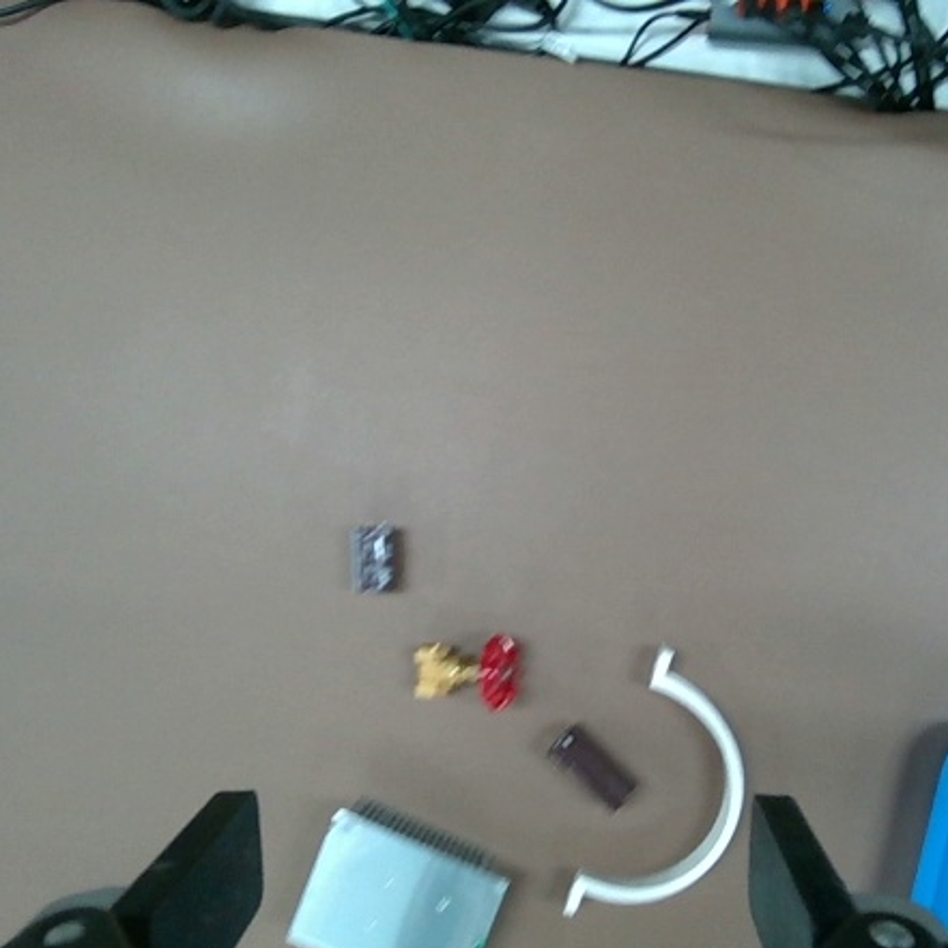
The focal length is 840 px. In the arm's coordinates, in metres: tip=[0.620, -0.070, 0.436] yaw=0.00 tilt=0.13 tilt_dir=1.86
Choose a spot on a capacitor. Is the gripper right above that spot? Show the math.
Capacitor: pixel (592, 766)
Where the gripper would land: (567, 632)
Offset right in the image ~ 0.016 m
Offset up in the image ~ -0.091 m
Image right, in the arm's axes = (cos(yaw), sin(yaw)) = (cos(0.00), sin(0.00)) = (1.000, 0.000)
Image up, in the arm's axes = (-sin(yaw), cos(yaw)) = (0.000, 1.000)
Move = offset right * image right + offset up * image up = 0.016 * (1.000, 0.000) + (-0.091) * (0.000, 1.000) = (0.016, -0.091) m
Goal = tip + move = (0.620, -0.070) + (0.016, -0.091) = (0.636, -0.161) m
Length of the move = sqrt(0.016**2 + (-0.091)**2) = 0.092 m
Lined up (within 0.02 m)? 0.092 >= 0.02, so no
